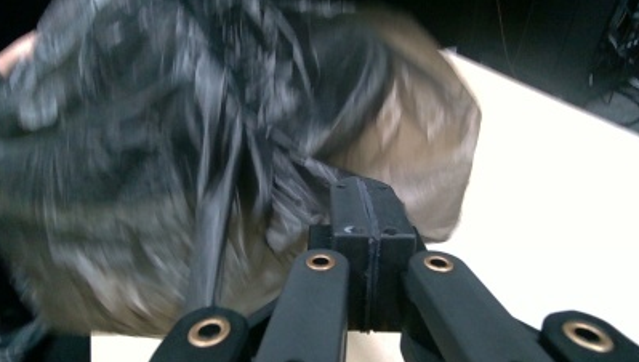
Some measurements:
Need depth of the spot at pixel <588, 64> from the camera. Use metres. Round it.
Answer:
It's roughly 1.36 metres from the lens.
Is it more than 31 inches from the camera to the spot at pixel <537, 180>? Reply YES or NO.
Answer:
NO
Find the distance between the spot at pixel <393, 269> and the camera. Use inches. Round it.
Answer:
The camera is 3 inches from the spot at pixel <393, 269>.
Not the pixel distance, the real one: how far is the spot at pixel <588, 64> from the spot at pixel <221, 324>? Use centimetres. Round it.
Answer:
Just about 176 centimetres.
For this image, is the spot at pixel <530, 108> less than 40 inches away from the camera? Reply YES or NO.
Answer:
YES
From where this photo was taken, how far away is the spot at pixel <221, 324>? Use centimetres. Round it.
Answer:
6 centimetres.
